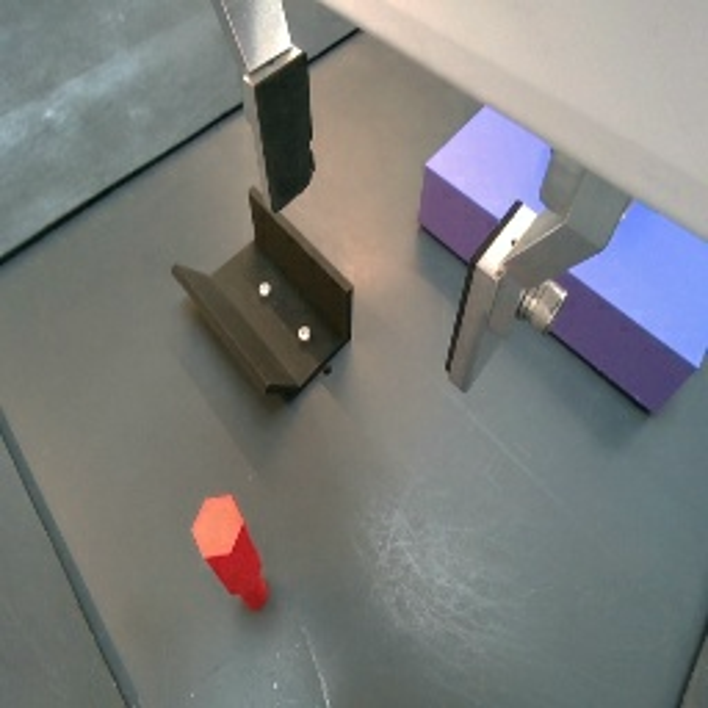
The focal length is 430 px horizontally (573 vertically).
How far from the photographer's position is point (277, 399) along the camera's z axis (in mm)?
336

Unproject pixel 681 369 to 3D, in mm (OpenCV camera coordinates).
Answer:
(231, 8, 294)

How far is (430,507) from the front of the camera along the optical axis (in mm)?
300

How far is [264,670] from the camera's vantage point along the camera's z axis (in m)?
0.256

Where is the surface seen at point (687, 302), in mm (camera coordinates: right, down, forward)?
(247, -28, 309)

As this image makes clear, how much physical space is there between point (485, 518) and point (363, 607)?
9.5cm

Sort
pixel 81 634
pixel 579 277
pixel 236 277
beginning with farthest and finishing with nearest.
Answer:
pixel 236 277 → pixel 579 277 → pixel 81 634

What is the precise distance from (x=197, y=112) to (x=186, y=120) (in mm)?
15

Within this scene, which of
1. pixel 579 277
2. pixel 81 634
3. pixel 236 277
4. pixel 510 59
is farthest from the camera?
pixel 236 277

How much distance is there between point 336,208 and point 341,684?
31.0 centimetres

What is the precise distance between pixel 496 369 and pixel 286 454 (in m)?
0.175

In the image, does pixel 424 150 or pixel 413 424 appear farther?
pixel 424 150

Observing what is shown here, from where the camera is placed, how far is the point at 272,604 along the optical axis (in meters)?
0.272

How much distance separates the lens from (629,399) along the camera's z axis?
1.108 feet

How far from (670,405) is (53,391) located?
19.12 inches

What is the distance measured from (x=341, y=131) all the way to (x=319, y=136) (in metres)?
0.026

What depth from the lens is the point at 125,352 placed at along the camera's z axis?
0.354 metres

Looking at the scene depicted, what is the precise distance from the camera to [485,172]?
37.1 cm

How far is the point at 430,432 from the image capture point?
0.325 meters

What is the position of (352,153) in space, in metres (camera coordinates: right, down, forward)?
(0.007, -0.163, 0.467)

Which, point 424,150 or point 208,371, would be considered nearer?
point 208,371

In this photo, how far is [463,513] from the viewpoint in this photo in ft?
0.978
